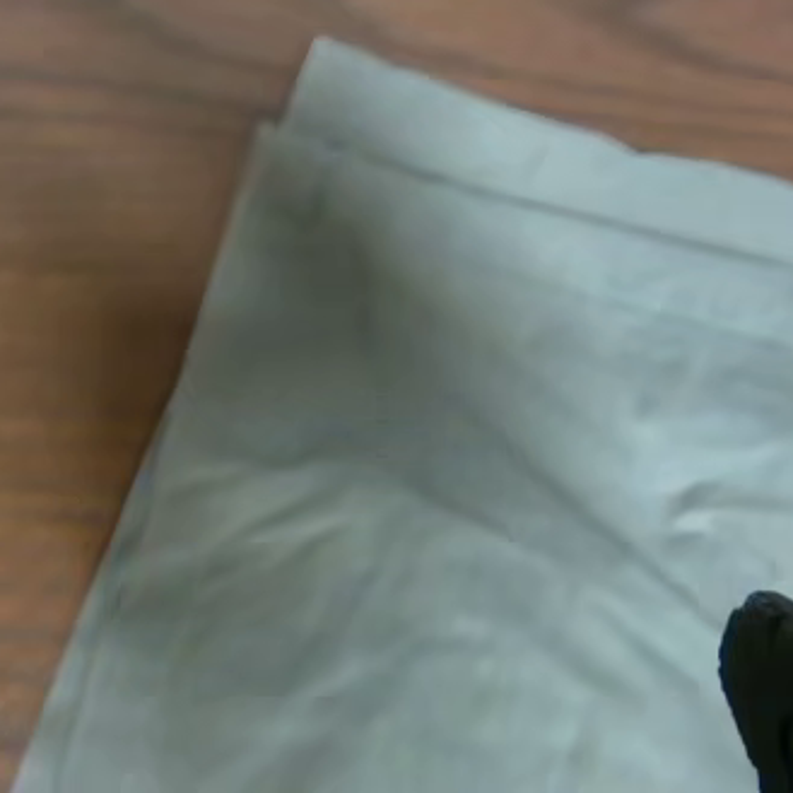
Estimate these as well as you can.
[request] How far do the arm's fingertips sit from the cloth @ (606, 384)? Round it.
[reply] about 7 inches
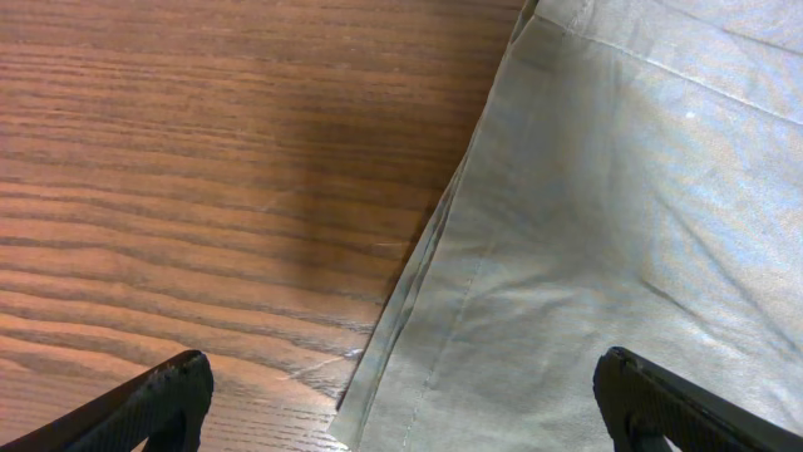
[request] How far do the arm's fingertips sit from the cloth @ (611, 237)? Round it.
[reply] about 4 inches
